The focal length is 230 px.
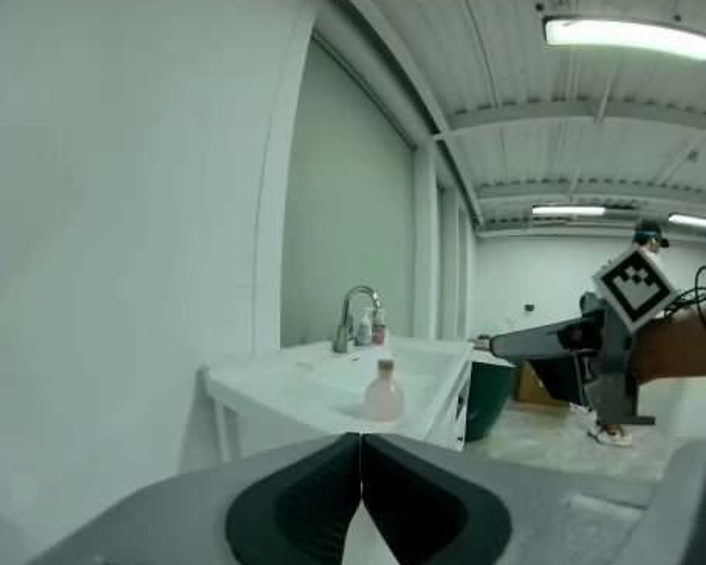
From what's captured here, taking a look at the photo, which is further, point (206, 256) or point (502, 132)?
point (502, 132)

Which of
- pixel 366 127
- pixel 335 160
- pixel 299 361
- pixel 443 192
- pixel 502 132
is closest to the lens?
pixel 299 361

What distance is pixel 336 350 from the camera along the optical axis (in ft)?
2.860

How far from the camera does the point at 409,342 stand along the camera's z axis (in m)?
1.150

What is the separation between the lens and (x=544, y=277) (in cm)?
372.5

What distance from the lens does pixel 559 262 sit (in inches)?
141.50

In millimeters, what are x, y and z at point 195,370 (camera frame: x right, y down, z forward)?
(-391, 204, 488)

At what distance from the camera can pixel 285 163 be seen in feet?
2.406

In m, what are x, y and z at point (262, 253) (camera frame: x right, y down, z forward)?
(-0.262, -0.090, 0.665)

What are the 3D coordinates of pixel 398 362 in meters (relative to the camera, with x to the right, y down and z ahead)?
(0.214, 0.373, 1.031)

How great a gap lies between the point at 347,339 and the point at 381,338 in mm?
253

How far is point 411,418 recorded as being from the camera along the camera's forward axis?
0.344m

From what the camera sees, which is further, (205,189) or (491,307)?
(491,307)

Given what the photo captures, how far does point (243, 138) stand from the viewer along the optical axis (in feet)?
1.999

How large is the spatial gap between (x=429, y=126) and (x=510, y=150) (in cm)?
116.9

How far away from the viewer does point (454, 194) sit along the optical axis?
9.683 ft

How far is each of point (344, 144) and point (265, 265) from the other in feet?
3.215

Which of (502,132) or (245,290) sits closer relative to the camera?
(245,290)

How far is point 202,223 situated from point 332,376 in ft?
1.901

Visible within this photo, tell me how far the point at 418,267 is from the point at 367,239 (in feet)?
2.751

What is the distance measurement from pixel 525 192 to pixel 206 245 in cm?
404.8

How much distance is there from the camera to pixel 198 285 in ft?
1.694

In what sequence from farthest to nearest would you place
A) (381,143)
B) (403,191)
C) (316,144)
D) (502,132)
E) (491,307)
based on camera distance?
1. (491,307)
2. (502,132)
3. (403,191)
4. (381,143)
5. (316,144)
